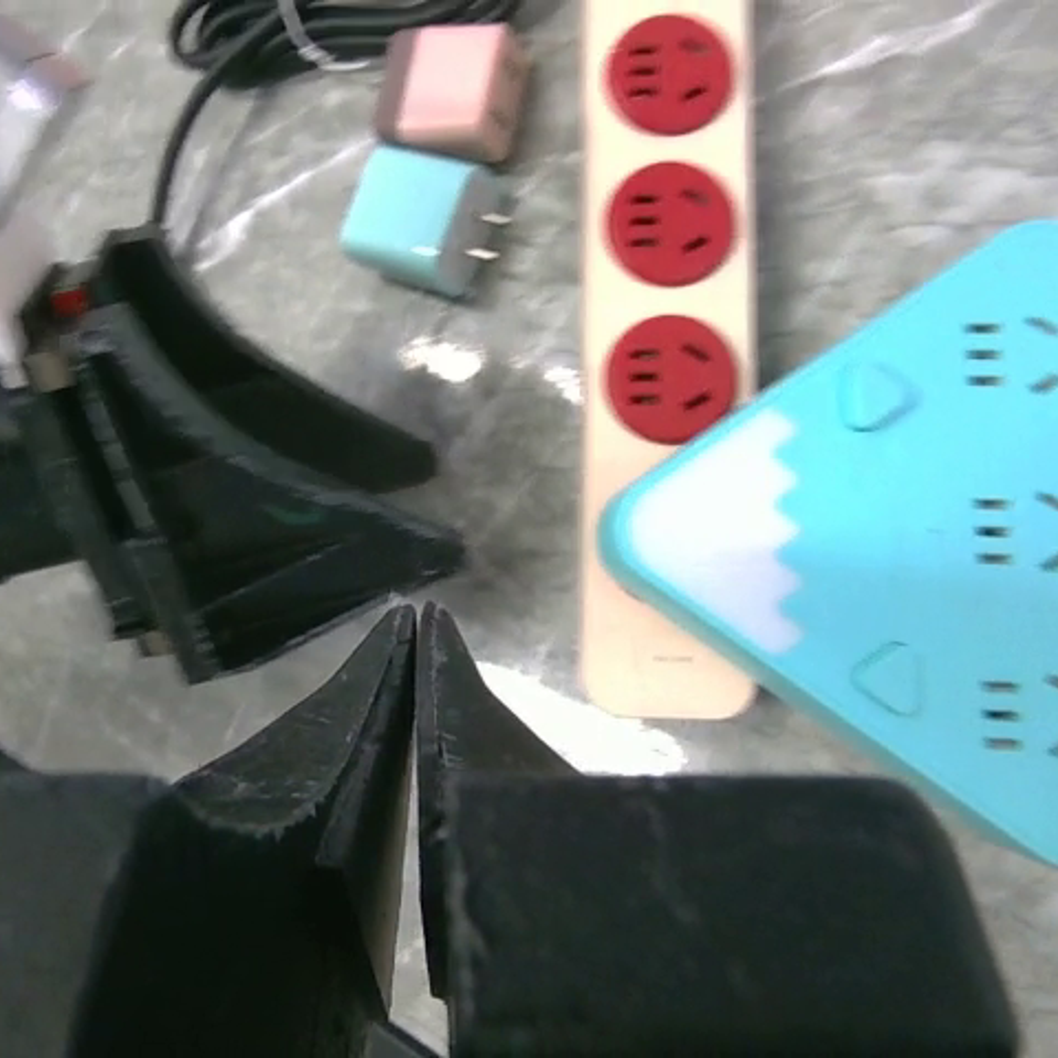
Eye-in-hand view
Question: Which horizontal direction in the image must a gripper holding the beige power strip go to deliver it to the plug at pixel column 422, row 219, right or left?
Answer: left

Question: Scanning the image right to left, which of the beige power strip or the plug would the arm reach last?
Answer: the plug

